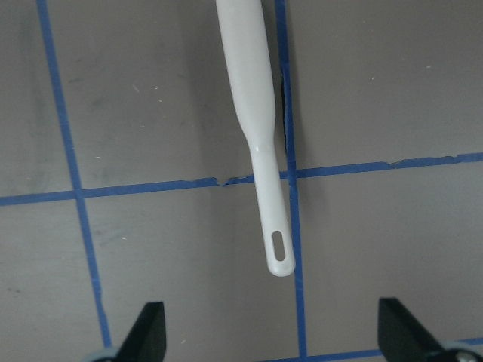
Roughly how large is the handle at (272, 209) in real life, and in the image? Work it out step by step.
Physical span: about 12.0 cm
Edges: (263, 145), (283, 276)
Span in the image = sqrt((283 - 263)^2 + (276 - 145)^2) = 133 px
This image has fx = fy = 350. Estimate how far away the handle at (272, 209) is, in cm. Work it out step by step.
Depth = focal length * physical span / span in the image = 350 * 12.0 / 133 = 31.6 cm
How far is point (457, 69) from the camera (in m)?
0.368
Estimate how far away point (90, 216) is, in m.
0.391
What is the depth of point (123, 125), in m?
0.371
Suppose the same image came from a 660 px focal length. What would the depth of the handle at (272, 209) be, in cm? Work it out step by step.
Depth = focal length * physical span / span in the image = 660 * 12.0 / 133 = 59.5 cm
